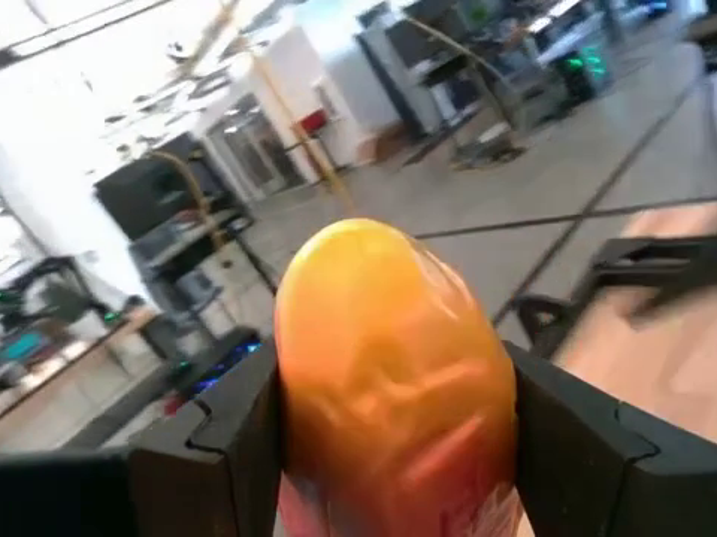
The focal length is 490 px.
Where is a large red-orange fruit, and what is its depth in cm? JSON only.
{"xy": [398, 379], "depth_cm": 8.0}
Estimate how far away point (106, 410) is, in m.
2.398
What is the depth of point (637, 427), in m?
0.066
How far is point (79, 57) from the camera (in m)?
3.294
